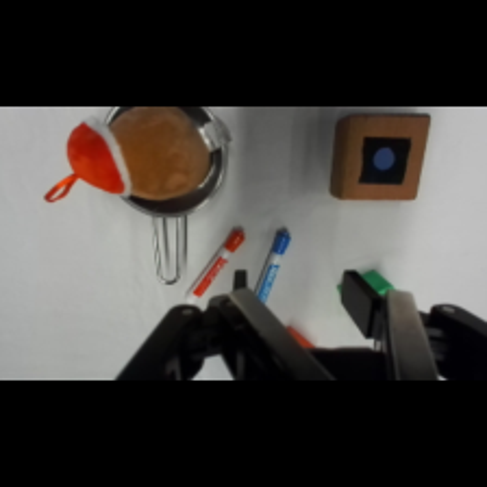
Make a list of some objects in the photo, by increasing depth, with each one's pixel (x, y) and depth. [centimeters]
red santa hat: [94, 155], 23.5 cm
brown plush toy: [148, 153], 24.0 cm
metal pot: [214, 131], 25.9 cm
wooden box: [375, 157], 28.4 cm
blue marker: [281, 242], 33.5 cm
red marker: [235, 240], 33.7 cm
green block: [375, 279], 34.2 cm
orange object: [298, 338], 38.3 cm

